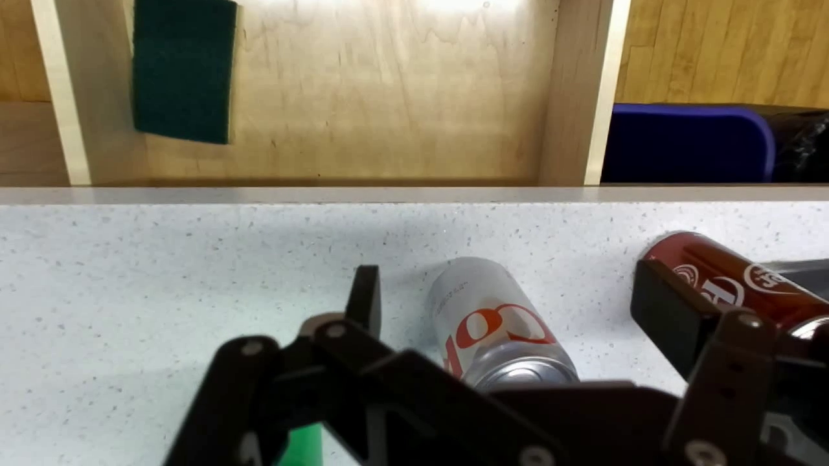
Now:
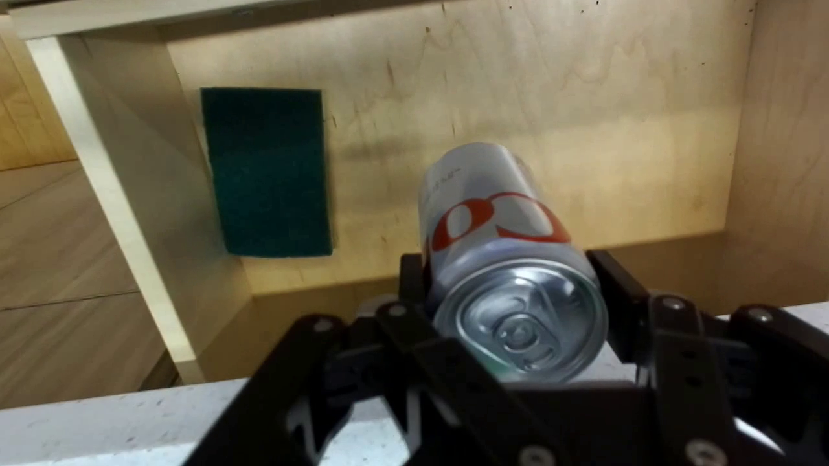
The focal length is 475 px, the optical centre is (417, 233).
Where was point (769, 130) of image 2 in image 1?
[559, 92]
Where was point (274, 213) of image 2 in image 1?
[181, 98]
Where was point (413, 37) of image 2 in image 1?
out of view
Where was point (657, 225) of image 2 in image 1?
[489, 166]
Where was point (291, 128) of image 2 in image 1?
[207, 28]
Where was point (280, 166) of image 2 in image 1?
[193, 58]
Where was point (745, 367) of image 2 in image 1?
on the gripper
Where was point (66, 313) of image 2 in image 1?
out of view
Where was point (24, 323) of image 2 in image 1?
out of view
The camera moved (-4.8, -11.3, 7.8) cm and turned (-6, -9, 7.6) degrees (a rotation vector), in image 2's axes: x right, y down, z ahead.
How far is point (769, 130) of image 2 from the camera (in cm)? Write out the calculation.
Match in image 1: (559, 92)
Lens distortion: small
With the camera's turn undone = (559, 92) rotated by (6, 9, -7.6) degrees = (627, 0)
Shift in x = 627 - 769 = -142 px
Pixels from centre = 627 - 417 = 210 px
Depth = (focal length * move right - pixels from centre * move ahead) / shift = (475 * (-4.8) - 210 * 7.8) / (-142) = (-2280 - 1638) / (-142) = -3918 / (-142) = 27.6 cm
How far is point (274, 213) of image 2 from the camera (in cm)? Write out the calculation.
Match in image 1: (181, 98)
Lens distortion: small
With the camera's turn undone = (181, 98) rotated by (6, 9, -7.6) degrees = (244, 80)
Shift in y = 80 - 213 = -133 px
Pixels from centre = 80 - 233 = -153 px
Depth = (focal length * move down - pixels from centre * move ahead) / shift = (475 * (-11.3) - (-153) * 7.8) / (-133) = (-5367.5 - (-1193.4)) / (-133) = -4174.1 / (-133) = 31.4 cm
